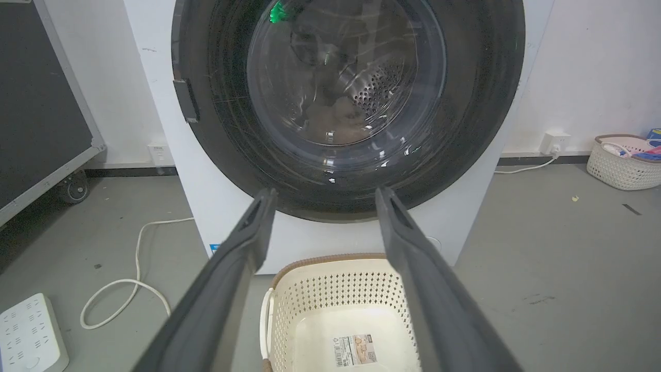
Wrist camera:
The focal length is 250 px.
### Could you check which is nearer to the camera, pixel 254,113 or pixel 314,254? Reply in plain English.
From the camera's viewpoint, the closer of pixel 254,113 and pixel 314,254 is pixel 254,113.

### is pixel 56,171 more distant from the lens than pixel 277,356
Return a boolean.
True

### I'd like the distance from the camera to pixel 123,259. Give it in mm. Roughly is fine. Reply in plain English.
Pixel 123,259 lies at roughly 706 mm from the camera.

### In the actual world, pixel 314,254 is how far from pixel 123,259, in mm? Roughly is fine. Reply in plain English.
The distance separating pixel 314,254 and pixel 123,259 is roughly 573 mm.

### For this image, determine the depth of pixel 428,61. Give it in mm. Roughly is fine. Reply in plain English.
Judging by eye, pixel 428,61 is 391 mm from the camera.

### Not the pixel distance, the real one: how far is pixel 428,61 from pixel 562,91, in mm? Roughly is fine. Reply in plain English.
The distance of pixel 428,61 from pixel 562,91 is about 964 mm.

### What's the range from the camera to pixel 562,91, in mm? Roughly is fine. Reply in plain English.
Along the camera's viewing axis, pixel 562,91 is 952 mm out.

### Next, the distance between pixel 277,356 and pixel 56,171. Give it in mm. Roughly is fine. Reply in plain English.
The vector from pixel 277,356 to pixel 56,171 has a length of 972 mm.

